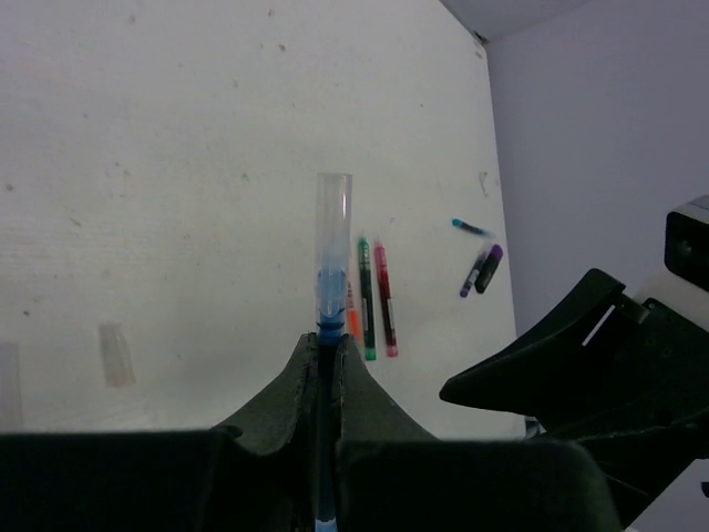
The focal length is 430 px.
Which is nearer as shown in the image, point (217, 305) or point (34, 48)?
point (34, 48)

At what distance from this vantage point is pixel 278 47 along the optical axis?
0.351m

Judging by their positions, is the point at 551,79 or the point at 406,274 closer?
the point at 406,274

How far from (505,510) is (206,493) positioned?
0.022m

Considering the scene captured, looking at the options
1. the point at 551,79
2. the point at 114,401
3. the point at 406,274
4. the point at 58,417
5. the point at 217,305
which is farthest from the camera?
the point at 551,79

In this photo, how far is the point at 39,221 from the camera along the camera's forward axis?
0.676 ft

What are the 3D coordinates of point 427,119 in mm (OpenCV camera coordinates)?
(85, -196, 562)

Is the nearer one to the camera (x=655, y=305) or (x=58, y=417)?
(x=58, y=417)

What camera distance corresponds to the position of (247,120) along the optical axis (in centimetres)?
31.7

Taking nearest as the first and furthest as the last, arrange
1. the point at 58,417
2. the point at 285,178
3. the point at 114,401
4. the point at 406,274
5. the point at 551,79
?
the point at 58,417, the point at 114,401, the point at 285,178, the point at 406,274, the point at 551,79

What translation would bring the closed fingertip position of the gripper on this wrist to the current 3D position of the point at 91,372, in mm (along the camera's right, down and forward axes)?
(-130, 28, 70)

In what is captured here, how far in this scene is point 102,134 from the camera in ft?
0.765

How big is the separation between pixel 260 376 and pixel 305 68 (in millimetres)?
261

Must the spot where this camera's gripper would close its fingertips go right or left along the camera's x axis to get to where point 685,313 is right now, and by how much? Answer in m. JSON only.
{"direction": "right", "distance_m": 0.178}

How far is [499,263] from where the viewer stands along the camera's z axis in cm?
69.2

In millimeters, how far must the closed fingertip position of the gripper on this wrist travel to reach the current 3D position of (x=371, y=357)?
265

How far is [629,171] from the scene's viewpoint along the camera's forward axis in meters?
0.703

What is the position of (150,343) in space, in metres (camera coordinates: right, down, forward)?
(-0.120, 0.042, 0.244)

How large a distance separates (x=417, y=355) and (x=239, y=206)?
270 mm

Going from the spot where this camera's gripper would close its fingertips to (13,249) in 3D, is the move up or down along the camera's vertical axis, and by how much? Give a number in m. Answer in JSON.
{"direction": "up", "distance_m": 0.033}

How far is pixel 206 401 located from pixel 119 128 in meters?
0.169

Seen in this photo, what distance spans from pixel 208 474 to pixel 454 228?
1.925 feet

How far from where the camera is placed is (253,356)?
301 mm

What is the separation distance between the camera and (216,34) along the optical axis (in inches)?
11.83

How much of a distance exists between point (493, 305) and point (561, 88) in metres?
0.411

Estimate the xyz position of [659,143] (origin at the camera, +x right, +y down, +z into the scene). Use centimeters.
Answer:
(47.4, -20.0, 67.9)

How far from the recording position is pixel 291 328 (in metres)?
0.333
